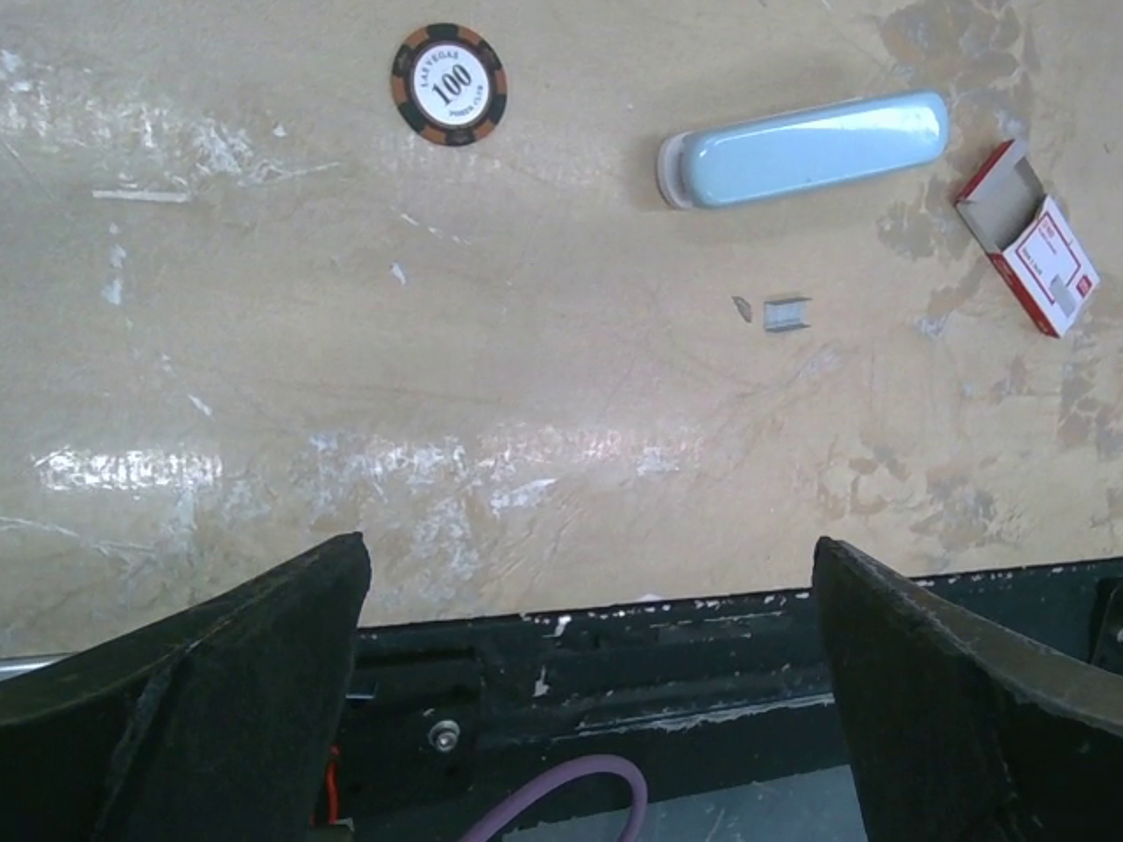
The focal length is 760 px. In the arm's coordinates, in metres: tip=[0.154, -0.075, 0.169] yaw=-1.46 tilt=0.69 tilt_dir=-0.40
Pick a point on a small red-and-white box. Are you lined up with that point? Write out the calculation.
Small red-and-white box: pixel (1004, 202)
Going straight down, the gripper lands at: (449, 390)
Gap right in the picture ~ 0.272 m
Gap up in the picture ~ 0.077 m
Picture right, in the arm's axes = (cos(yaw), sin(yaw)) = (cos(-1.46), sin(-1.46)) = (0.111, -0.994)
Picture up, in the arm's axes = (-sin(yaw), cos(yaw)) = (0.994, 0.111)
Move = gap right * picture right + gap up * picture up = 0.272 * (0.111, -0.994) + 0.077 * (0.994, 0.111) = (0.107, -0.262) m
Goal = tip + move = (0.154, -0.075) + (0.107, -0.262) = (0.261, -0.337) m
Distance to move = sqrt(0.107**2 + (-0.262)**2) = 0.283 m
Lined up (within 0.02 m)? 0.283 >= 0.02, so no
